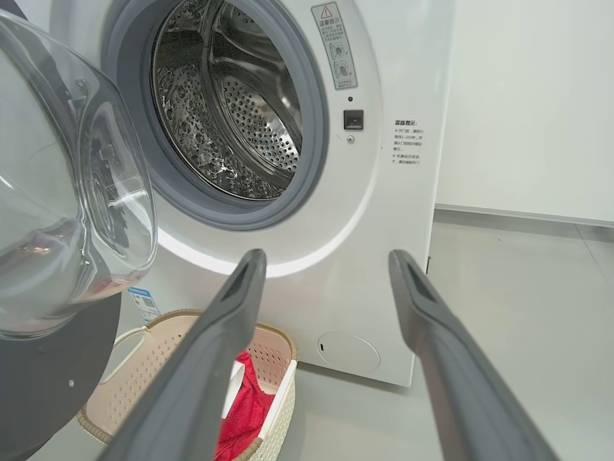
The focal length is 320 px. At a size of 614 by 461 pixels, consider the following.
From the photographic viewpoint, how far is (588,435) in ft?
1.49

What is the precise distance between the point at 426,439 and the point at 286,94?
2.322 ft

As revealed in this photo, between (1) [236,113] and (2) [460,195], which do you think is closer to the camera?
(1) [236,113]

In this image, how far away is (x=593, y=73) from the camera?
0.65 metres

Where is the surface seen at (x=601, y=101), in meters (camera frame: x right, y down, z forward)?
(0.671, -0.295, 0.676)

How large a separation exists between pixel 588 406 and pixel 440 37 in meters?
0.62

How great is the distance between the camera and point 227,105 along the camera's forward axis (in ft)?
2.50

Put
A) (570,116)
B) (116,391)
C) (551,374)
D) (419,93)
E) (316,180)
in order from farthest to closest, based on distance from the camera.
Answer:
(570,116) > (551,374) > (116,391) > (316,180) > (419,93)

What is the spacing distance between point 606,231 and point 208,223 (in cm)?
111.5

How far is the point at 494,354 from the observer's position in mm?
592

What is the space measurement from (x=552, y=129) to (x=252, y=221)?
77.9 centimetres

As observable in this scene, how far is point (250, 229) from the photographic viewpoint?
46.7 cm

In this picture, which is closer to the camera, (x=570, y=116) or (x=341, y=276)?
(x=341, y=276)

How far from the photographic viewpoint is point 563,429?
0.47 m

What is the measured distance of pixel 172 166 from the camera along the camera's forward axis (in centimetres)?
51.2

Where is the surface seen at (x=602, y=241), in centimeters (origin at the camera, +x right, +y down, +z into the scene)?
(84.7, 3.0, 85.9)

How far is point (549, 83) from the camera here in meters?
0.69

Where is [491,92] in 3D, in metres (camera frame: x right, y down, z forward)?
(0.451, -0.338, 0.750)

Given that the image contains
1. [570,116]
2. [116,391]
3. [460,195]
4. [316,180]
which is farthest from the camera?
[460,195]

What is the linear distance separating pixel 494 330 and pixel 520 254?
319 millimetres

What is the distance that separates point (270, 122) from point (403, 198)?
0.52m

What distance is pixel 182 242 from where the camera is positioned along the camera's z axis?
20.90 inches

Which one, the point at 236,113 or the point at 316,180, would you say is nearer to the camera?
the point at 316,180
